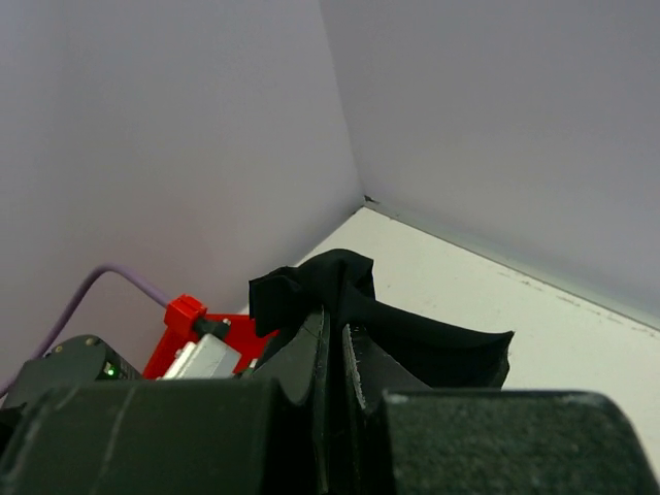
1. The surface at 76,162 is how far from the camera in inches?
23
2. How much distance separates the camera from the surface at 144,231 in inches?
27
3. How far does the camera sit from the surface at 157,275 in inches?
29
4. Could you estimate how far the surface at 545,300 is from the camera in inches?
27
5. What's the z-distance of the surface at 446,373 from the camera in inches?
6
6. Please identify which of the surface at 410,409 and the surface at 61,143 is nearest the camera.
surface at 410,409
